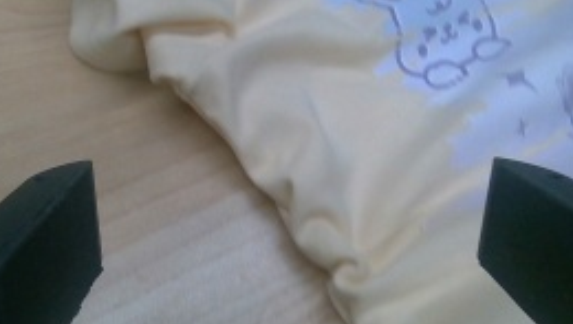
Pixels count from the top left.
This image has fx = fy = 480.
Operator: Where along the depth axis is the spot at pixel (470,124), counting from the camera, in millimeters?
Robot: Around 201 millimeters.
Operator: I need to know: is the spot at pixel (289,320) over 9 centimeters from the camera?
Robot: Yes
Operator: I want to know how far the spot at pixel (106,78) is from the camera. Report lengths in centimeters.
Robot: 19.0 centimeters or so.
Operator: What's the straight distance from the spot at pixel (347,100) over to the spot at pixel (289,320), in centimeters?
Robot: I get 9.2 centimeters.
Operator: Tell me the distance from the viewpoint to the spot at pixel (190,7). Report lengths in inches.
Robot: It's about 7.5 inches away.
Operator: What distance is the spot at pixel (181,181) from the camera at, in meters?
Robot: The camera is 0.174 meters from the spot at pixel (181,181).
